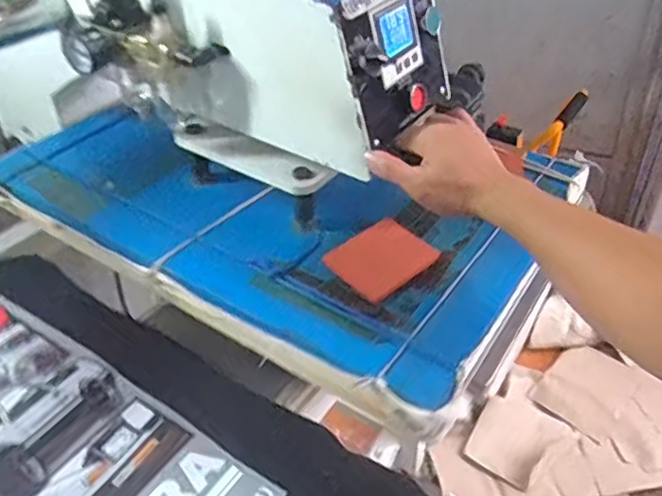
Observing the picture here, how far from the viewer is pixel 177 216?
0.712 meters

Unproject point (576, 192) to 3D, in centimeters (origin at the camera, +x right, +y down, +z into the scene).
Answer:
(30.7, -6.9, 75.0)

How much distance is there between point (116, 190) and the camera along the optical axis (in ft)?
2.503

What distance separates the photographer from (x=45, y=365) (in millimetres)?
729

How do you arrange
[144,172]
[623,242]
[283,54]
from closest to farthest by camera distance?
[623,242] < [283,54] < [144,172]

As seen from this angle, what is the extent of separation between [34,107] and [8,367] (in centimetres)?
40.0

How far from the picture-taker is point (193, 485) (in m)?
0.619

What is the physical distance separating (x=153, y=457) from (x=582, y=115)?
1639 mm

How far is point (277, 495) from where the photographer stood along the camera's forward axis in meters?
0.606

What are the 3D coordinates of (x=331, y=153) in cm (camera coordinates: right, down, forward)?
(0.1, -9.1, 60.1)

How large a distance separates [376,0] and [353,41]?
2.09 inches

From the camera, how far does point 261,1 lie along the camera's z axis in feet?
1.786

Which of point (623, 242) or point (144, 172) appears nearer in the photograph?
point (623, 242)

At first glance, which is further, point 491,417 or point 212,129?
point 491,417

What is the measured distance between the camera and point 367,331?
22.79 inches

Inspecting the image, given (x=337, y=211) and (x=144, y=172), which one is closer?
(x=337, y=211)

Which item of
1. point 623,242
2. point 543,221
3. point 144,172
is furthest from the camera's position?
point 144,172

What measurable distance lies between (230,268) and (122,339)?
0.631 ft

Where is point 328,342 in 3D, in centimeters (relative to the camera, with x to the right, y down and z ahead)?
(-0.1, 8.3, 57.5)

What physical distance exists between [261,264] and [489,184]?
24.9cm

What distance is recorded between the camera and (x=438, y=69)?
64.4 cm

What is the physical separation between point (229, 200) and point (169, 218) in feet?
0.225

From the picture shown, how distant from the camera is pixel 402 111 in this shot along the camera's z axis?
23.63 inches
